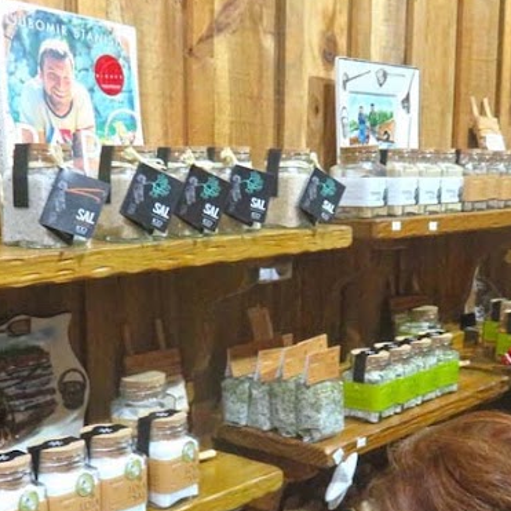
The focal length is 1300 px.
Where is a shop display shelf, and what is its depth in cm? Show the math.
Location: (364, 431)
Edges: (215, 440), (507, 387)
Size in pixels = sqrt((507 - 215)^2 + (440 - 387)^2) = 297 px
Real size: about 37.9 cm
Distance = focal length * real size / size in pixels = 1300 * 37.9 / 297 = 165.9 cm
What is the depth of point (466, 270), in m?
2.262
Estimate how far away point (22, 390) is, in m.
1.418
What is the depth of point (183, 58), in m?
1.593
